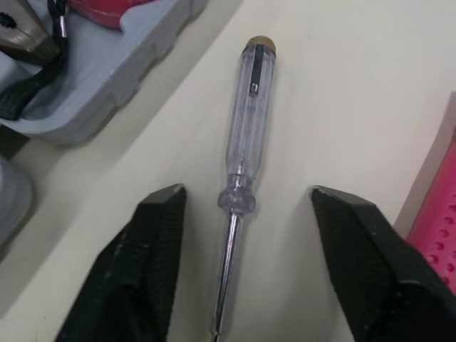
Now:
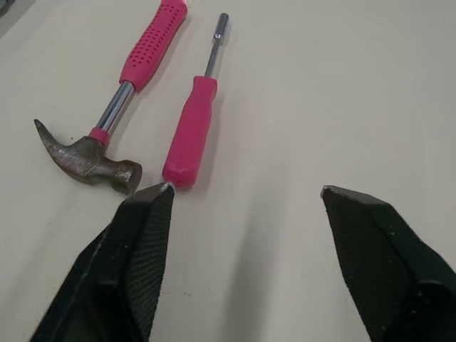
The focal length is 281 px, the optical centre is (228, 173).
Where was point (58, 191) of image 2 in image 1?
out of view
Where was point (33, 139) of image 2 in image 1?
out of view
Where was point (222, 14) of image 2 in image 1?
out of view
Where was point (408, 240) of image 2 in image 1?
on the gripper
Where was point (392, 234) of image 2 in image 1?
on the gripper
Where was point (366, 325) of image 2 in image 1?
on the gripper
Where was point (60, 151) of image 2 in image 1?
out of view
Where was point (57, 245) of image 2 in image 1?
out of view
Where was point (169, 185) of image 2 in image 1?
on the gripper
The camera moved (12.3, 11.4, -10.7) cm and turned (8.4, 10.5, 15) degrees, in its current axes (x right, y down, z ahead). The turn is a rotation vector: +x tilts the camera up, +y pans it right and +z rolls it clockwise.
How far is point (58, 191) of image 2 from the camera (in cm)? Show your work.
Match in image 1: out of view, so can't triangulate
Depth by eye ≈ 15.7 cm
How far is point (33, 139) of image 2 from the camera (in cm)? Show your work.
Match in image 1: out of view, so can't triangulate
Depth by eye ≈ 16.9 cm
